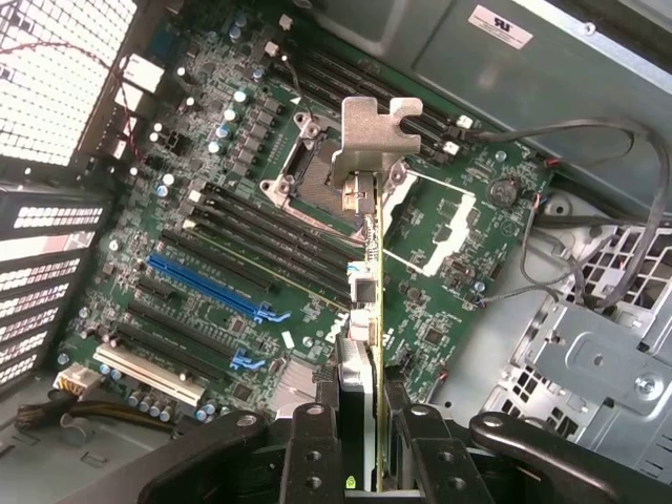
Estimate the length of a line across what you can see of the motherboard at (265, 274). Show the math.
Actual size ≈ 30.4 cm
Endpoints: (194, 414), (376, 61)
Size in the image = √((376 - 194)² + (414 - 61)²) = 397 px
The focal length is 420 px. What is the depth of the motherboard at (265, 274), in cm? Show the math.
Depth = focal length · actual size / size in the image = 420 · 30.4 / 397 = 32.2 cm
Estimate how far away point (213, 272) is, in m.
0.315
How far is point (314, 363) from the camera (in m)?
0.326
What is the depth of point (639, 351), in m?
0.250
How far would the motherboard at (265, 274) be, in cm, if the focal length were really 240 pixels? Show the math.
Depth = focal length · actual size / size in the image = 240 · 30.4 / 397 = 18.4 cm
